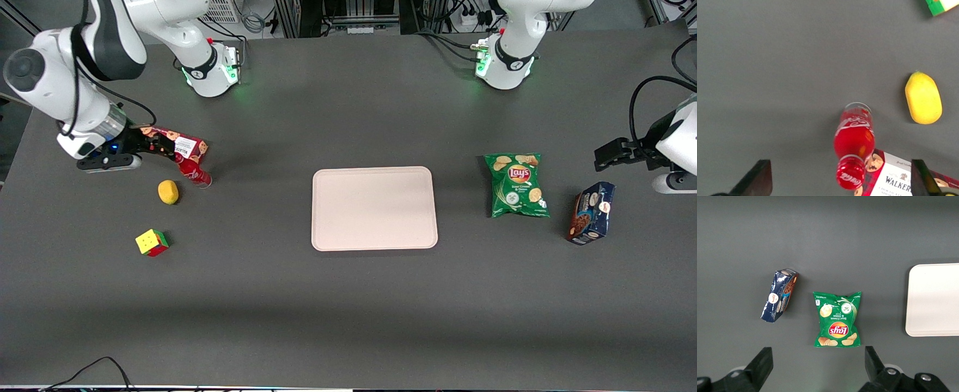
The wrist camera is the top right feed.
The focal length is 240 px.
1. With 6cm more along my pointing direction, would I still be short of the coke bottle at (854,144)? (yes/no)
yes
